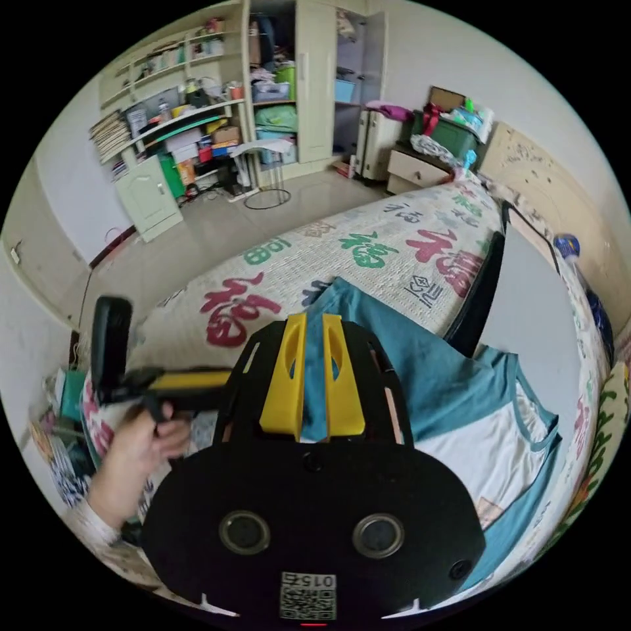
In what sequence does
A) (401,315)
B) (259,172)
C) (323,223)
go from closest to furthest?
(401,315) → (323,223) → (259,172)

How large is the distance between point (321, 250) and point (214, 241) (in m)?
1.850

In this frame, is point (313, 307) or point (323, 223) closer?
point (313, 307)

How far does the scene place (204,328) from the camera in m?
0.337

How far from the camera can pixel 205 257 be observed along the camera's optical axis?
5.338 ft

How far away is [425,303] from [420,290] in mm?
38

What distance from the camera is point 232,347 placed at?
315mm

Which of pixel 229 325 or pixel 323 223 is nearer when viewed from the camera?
pixel 229 325

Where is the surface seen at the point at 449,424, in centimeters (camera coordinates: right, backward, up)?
(21.7, -22.3, -16.2)

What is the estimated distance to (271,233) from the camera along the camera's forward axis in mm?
1751

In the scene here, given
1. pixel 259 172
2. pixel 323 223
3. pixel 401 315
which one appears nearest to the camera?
pixel 401 315

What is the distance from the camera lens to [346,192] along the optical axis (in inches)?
88.41

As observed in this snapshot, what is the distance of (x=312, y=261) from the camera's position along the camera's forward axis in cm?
42.2

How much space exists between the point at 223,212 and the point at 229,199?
367mm

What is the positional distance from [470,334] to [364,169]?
305.1 centimetres

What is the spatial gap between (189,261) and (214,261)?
0.335 m

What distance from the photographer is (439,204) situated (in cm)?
67.5

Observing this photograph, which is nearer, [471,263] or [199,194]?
[471,263]

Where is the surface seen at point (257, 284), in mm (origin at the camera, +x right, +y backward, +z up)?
(-121, -378, 82)

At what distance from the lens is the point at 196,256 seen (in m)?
1.652

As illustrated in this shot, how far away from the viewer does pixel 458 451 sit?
19.9 centimetres

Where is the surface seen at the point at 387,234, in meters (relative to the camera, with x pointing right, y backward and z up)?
(0.222, -0.500, 0.268)

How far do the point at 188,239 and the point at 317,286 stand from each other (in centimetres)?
229.6
